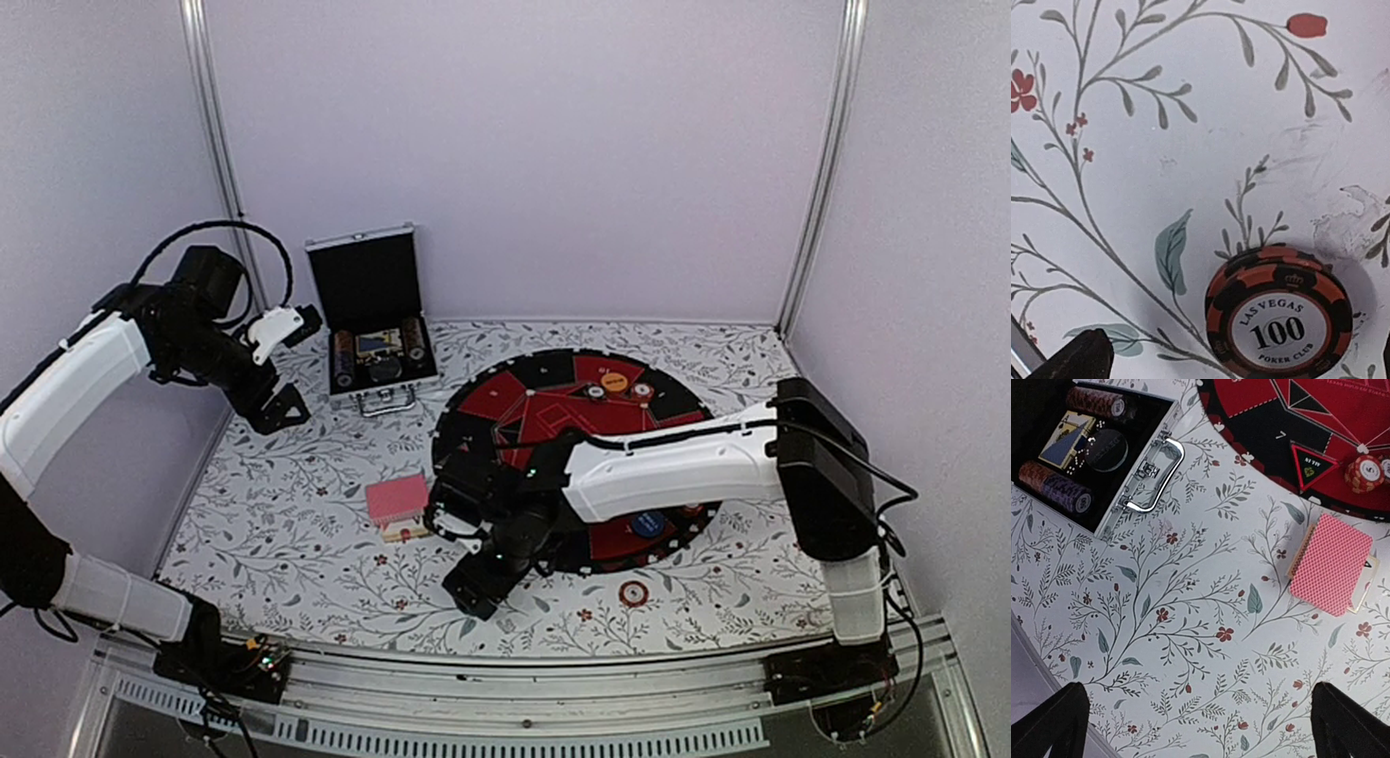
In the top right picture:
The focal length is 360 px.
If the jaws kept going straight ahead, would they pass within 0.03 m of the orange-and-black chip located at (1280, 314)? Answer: yes
